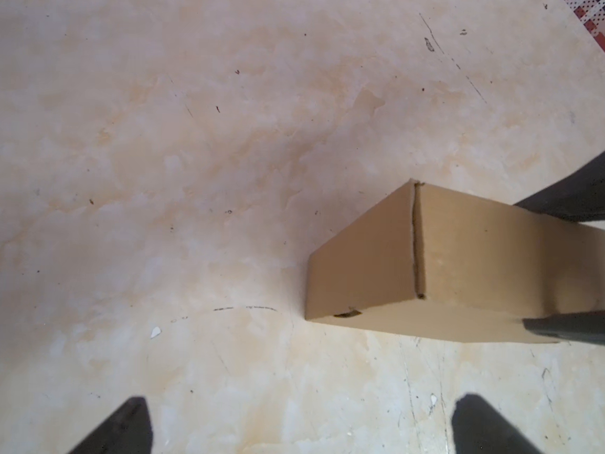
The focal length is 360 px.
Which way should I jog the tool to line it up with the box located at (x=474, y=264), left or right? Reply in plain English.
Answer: right
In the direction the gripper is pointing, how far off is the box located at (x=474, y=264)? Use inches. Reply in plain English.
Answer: Around 2.6 inches to go.
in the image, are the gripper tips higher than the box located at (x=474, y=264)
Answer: No.
